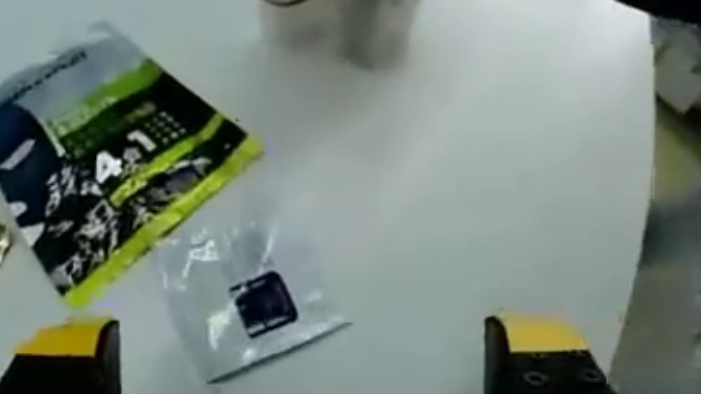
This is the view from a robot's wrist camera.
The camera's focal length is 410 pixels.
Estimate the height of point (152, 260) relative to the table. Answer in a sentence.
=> Its height is 0 mm.
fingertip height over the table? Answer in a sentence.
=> I'd estimate 33 mm.
